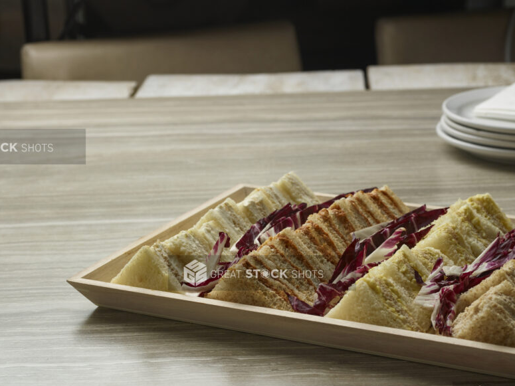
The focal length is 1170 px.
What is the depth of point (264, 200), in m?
0.952
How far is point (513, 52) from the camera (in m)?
2.063
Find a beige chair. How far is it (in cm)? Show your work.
Location: (167, 53)
Opposite edges: (22, 62), (296, 46)
Apparent size = √((296 - 22)² + (62 - 46)²) = 274 px
Physical size ≈ 47.5 cm
Distance = focal length × physical size / apparent size = 1170 × 47.5 / 274 = 202.8 cm
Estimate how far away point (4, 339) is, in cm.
84.8
